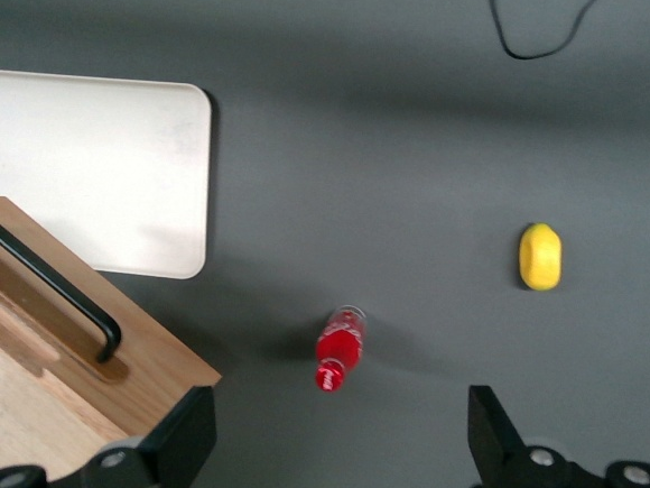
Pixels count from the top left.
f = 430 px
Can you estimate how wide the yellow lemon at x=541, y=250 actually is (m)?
0.051m.
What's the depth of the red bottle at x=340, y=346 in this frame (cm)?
47.9cm.
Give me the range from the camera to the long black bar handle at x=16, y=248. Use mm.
344mm.
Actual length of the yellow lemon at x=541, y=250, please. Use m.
0.085m.
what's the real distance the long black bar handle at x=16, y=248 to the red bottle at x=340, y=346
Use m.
0.307m.
